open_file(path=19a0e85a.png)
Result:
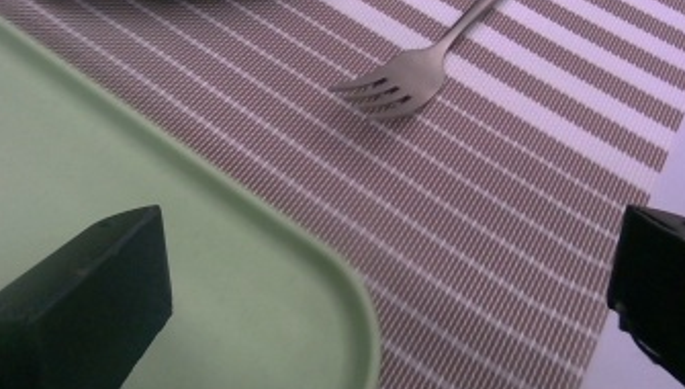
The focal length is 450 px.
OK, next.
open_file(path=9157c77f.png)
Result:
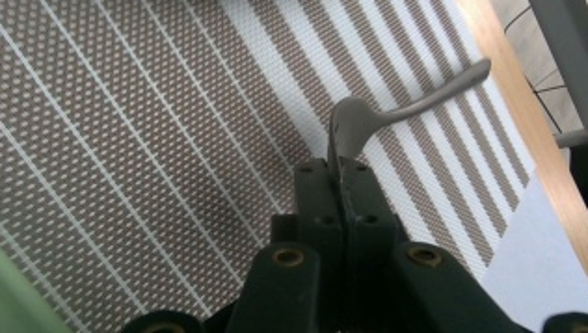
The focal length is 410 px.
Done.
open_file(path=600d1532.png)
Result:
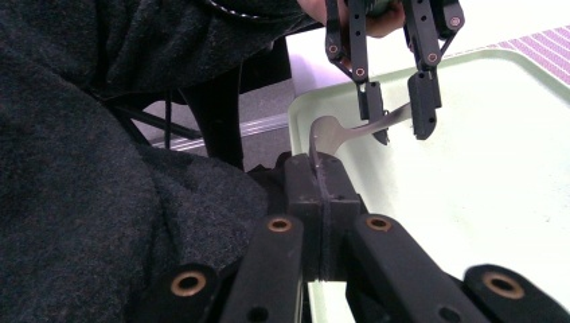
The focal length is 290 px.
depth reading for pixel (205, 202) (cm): 25.0
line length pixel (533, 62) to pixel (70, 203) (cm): 43.1
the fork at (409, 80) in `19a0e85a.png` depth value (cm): 16.9
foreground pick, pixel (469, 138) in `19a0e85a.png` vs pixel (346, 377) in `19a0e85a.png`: pixel (346, 377) in `19a0e85a.png`
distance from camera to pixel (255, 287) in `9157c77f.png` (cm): 6.4
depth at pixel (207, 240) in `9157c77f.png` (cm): 11.6
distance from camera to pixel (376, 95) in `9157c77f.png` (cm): 17.1
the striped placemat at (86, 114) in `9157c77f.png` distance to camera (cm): 10.2
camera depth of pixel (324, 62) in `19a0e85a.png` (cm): 17.2
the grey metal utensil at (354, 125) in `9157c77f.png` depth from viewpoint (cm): 15.3
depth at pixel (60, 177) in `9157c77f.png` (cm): 9.6
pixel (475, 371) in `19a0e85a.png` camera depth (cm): 13.3
